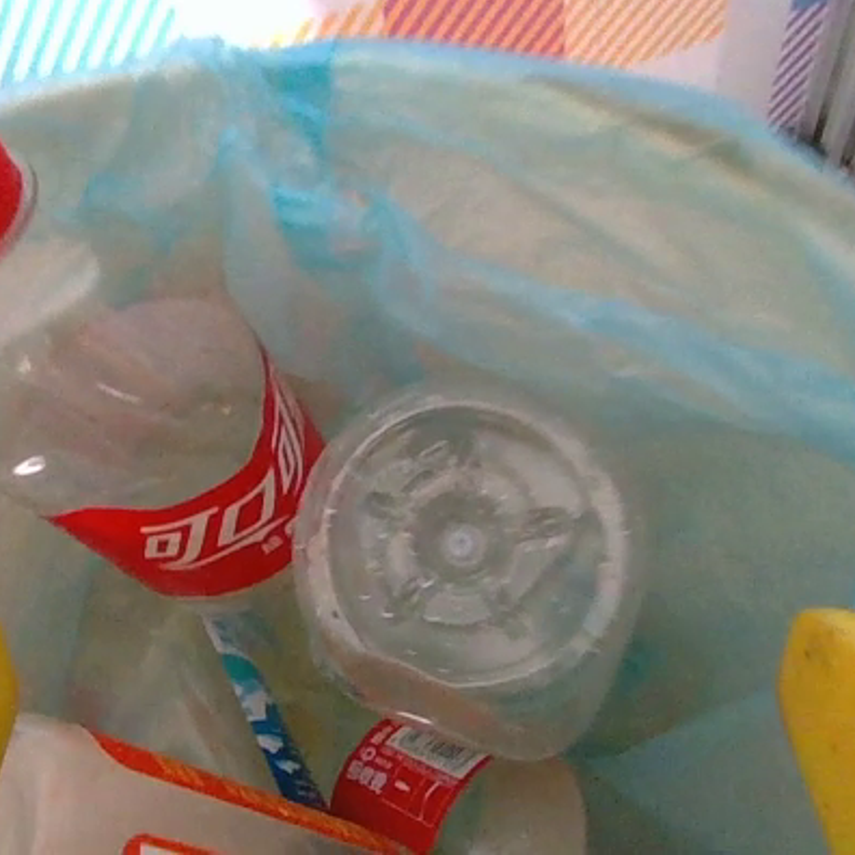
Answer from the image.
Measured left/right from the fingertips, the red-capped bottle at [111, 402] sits 53mm left.
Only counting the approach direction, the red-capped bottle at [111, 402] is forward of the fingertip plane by 70mm.
